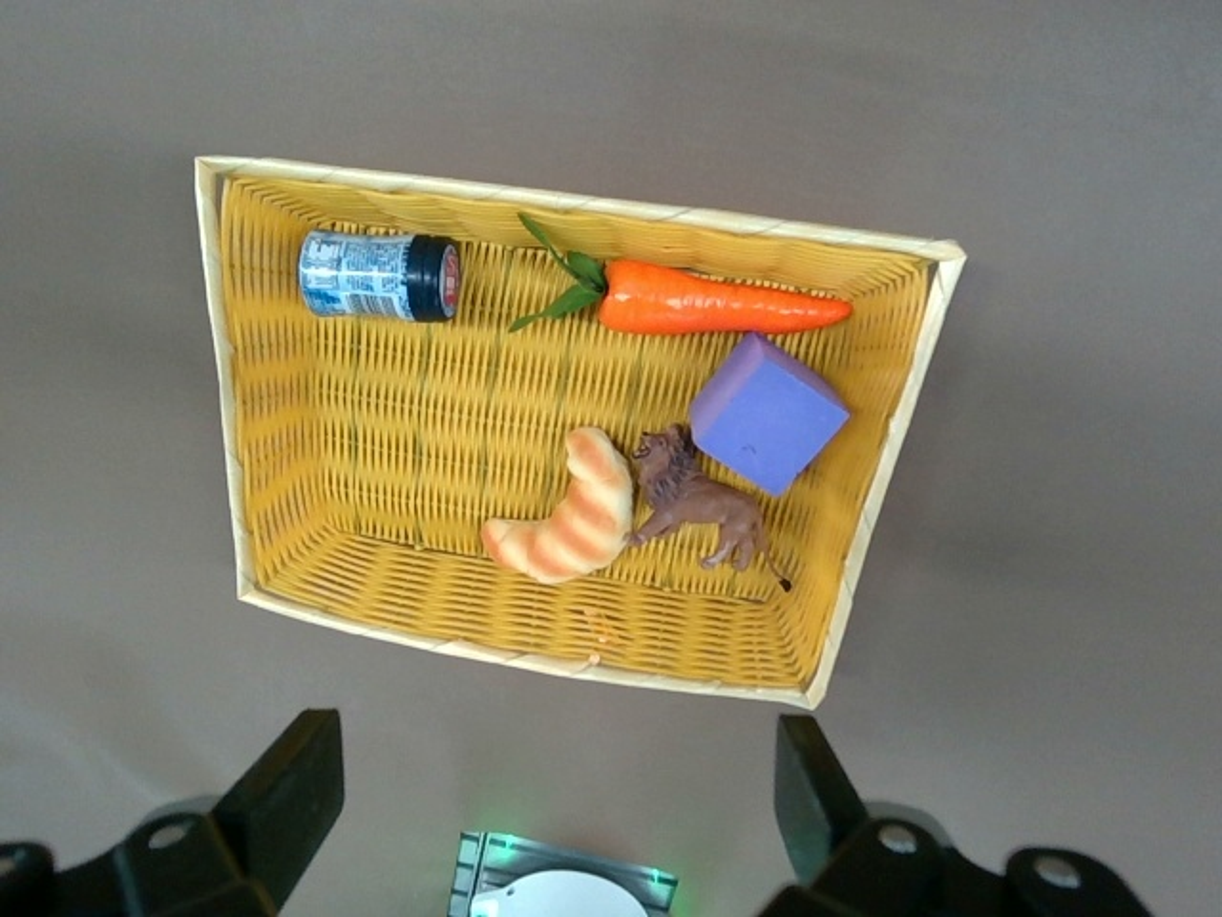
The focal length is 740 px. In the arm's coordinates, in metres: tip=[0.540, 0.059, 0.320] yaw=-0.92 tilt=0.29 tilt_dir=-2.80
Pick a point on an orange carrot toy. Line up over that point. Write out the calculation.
Orange carrot toy: at (646, 297)
Spot straight below the gripper: (639, 359)
Offset right in the image ≈ 0.005 m
Offset up in the image ≈ 0.045 m
Image right, in the arm's axes = (cos(yaw), sin(yaw)) = (cos(-0.92), sin(-0.92)) = (0.606, -0.796)
Image up, in the arm's axes = (-sin(yaw), cos(yaw)) = (0.796, 0.606)
Move = offset right × image right + offset up × image up = 0.005 × (0.606, -0.796) + 0.045 × (0.796, 0.606) = (0.039, 0.023) m
Target = tip + move = (0.540, 0.059) + (0.039, 0.023) = (0.579, 0.082) m
Distance to move = √(0.039² + 0.023²) = 0.045 m
Lined up to begin with (within 0.02 m)? 0.045 ≥ 0.02, so no
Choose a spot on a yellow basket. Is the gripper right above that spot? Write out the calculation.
Yellow basket: at (379, 434)
Spot straight below the gripper: (639, 359)
Offset right in the image ≈ -0.174 m
Offset up in the image ≈ -0.054 m
Image right, in the arm's axes = (cos(yaw), sin(yaw)) = (cos(-0.92), sin(-0.92)) = (0.606, -0.796)
Image up, in the arm's axes = (-sin(yaw), cos(yaw)) = (0.796, 0.606)
Move = offset right × image right + offset up × image up = -0.174 × (0.606, -0.796) + (-0.054) × (0.796, 0.606) = (-0.148, 0.106) m
Target = tip + move = (0.540, 0.059) + (-0.148, 0.106) = (0.392, 0.165) m
Distance to move = √((-0.148)² + 0.106²) = 0.182 m
Lined up (within 0.02 m)? 0.182 ≥ 0.02, so no
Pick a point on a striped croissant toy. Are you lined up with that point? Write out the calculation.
Striped croissant toy: at (558, 549)
Spot straight below the gripper: (639, 359)
Offset right in the image ≈ -0.050 m
Offset up in the image ≈ -0.117 m
Image right, in the arm's axes = (cos(yaw), sin(yaw)) = (cos(-0.92), sin(-0.92)) = (0.606, -0.796)
Image up, in the arm's axes = (-sin(yaw), cos(yaw)) = (0.796, 0.606)
Move = offset right × image right + offset up × image up = -0.050 × (0.606, -0.796) + (-0.117) × (0.796, 0.606) = (-0.123, -0.031) m
Target = tip + move = (0.540, 0.059) + (-0.123, -0.031) = (0.417, 0.028) m
Distance to move = √((-0.123)² + (-0.031)²) = 0.127 m
Lined up (within 0.02 m)? 0.127 ≥ 0.02, so no
